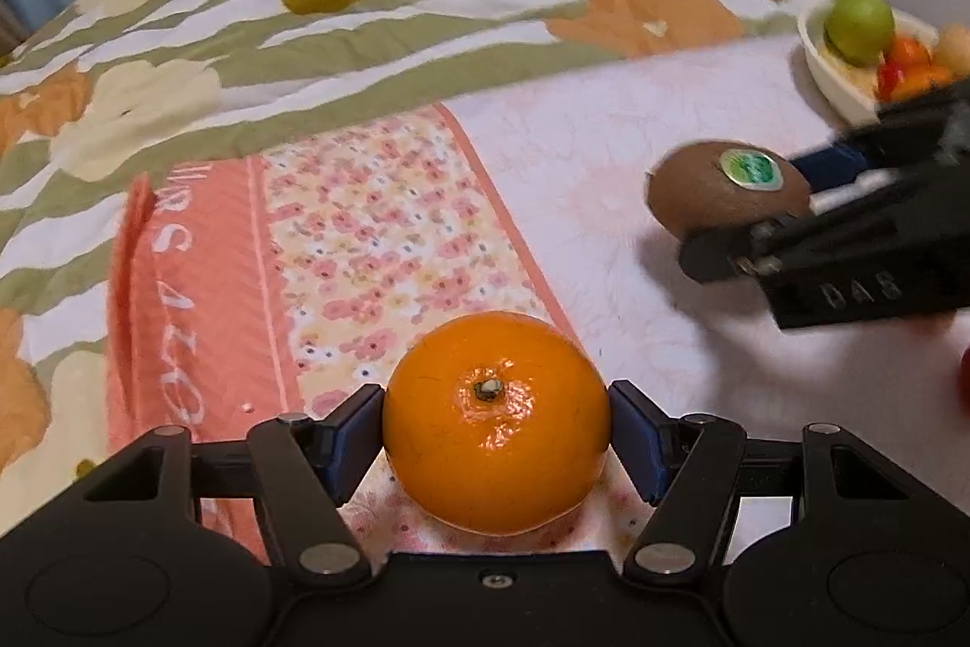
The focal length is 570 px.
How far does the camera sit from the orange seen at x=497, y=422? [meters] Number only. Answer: 0.125
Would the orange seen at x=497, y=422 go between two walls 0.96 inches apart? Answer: No
